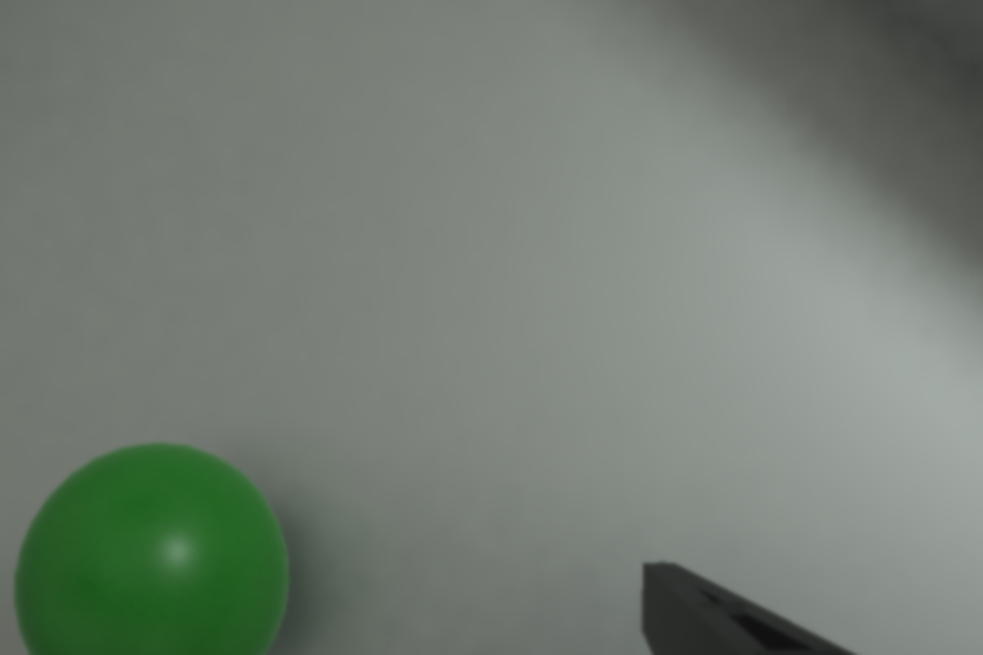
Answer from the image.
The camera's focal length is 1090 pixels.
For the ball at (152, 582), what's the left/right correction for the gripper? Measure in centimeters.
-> 1.6 centimeters to the left
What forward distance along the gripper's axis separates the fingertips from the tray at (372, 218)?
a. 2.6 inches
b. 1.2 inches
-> a
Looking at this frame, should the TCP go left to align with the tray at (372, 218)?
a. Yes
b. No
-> b
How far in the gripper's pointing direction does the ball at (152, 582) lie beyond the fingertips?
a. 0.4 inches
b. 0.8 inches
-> a
